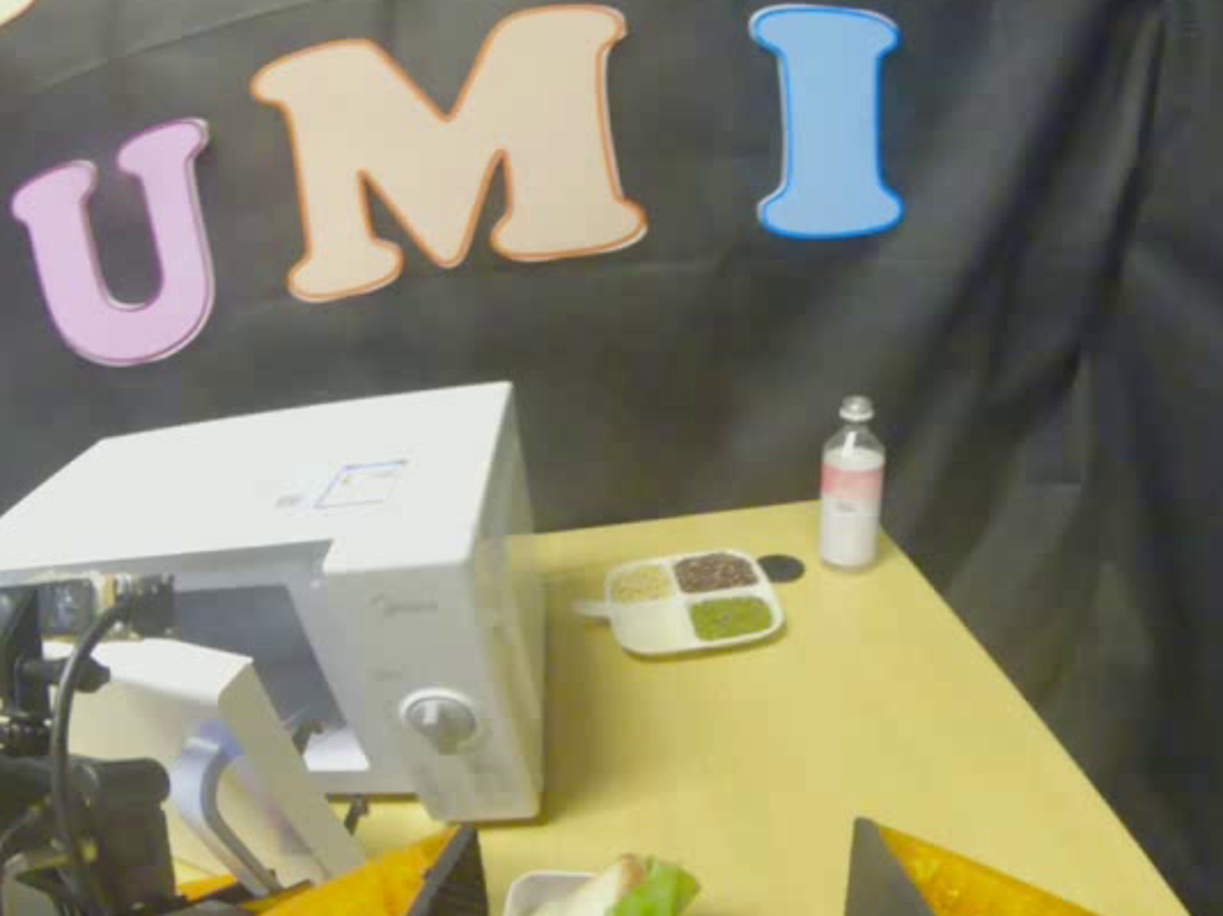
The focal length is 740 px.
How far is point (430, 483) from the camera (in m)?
0.43
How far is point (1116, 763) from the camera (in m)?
0.87
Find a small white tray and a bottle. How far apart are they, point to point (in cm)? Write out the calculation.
Small white tray: pixel (652, 623), depth ~ 66.6 cm
Bottle: pixel (857, 451), depth ~ 68.3 cm
Difference across the image ~ 26.7 cm
Depth difference = 68.3 - 66.6 = 1.7 cm
Distance = sqrt(difference across the image**2 + depth difference**2) = sqrt(26.7**2 + 1.7**2) = 26.8 cm
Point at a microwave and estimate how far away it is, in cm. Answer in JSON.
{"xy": [326, 519], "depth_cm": 39.6}
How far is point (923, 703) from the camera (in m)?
0.56
